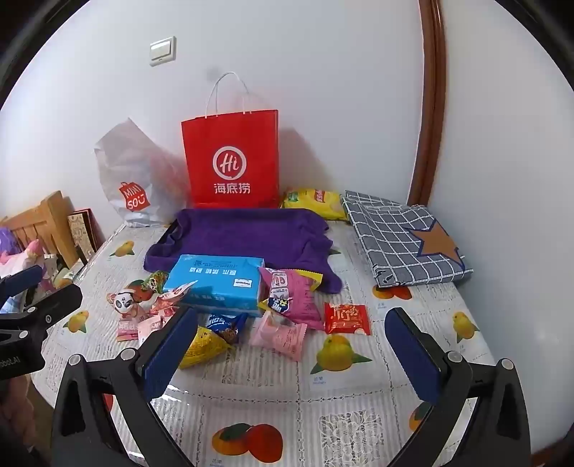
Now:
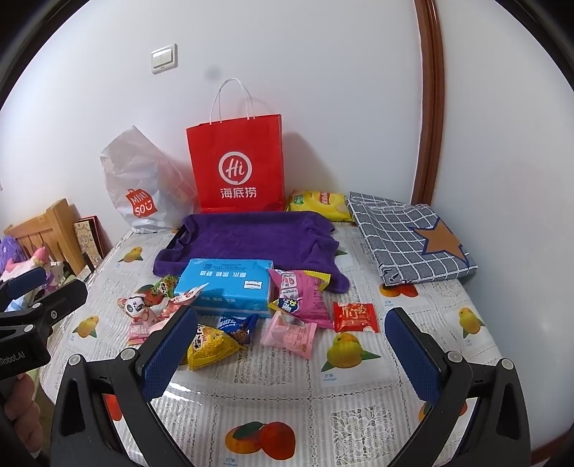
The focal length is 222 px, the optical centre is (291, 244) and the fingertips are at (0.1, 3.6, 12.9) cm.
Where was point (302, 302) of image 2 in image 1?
[292, 302]
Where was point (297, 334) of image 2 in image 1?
[286, 335]
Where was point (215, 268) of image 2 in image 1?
[205, 265]
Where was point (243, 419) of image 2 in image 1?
[230, 420]
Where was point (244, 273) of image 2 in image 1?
[234, 270]
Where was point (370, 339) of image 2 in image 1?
[361, 342]
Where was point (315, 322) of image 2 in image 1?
[306, 322]
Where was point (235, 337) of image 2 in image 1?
[223, 337]
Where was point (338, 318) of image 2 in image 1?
[329, 319]
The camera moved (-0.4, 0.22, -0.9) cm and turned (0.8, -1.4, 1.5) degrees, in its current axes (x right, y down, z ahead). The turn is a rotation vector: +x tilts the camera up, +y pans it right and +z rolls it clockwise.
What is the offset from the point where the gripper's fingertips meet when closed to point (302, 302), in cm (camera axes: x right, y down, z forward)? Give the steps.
In image 1: (292, 302)
Lens distortion: small
Corrected for the turn = (292, 302) rotated by (-0.8, 1.4, -1.5) degrees = (299, 305)
Parallax in x = 299 - 302 = -3 px, too small to triangulate
Depth by eye: about 30.6 cm
Right of the camera: about 1.5 cm
Down from the camera: about 8.2 cm
Offset = (right, down, depth) - fingertips = (1.5, 8.2, 30.6) - (0.1, 3.6, 12.9) = (1.4, 4.6, 17.7) cm
Would the fingertips close on that exact spot? no
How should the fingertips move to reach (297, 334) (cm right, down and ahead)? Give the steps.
In image 1: (286, 335)
Lens distortion: small
Corrected for the turn = (286, 335) rotated by (-0.8, 1.4, -1.5) degrees = (294, 339)
Parallax in y = 339 - 334 = 5 px, too small to triangulate
Depth by eye: about 28.2 cm
Right of the camera: about 0.7 cm
Down from the camera: about 12.2 cm
Offset = (right, down, depth) - fingertips = (0.7, 12.2, 28.2) - (0.1, 3.6, 12.9) = (0.6, 8.6, 15.3) cm
Would the fingertips close on that exact spot? no
